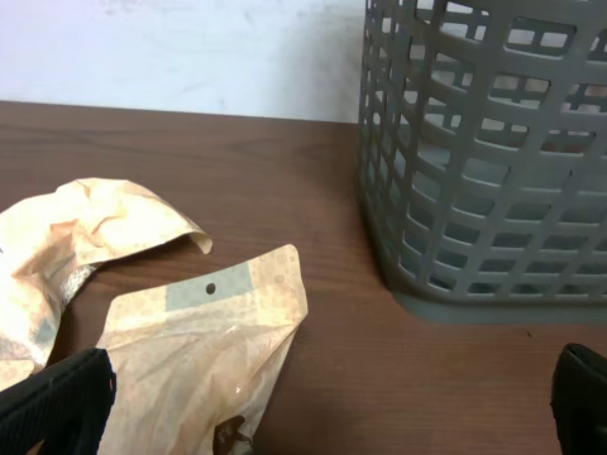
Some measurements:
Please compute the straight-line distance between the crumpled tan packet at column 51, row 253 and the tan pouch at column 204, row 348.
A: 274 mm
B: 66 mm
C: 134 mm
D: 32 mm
C
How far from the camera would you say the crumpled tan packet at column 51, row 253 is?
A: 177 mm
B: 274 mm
B
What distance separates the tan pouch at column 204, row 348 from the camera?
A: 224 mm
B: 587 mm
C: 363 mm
A
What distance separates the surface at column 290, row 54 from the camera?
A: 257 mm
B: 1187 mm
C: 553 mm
C
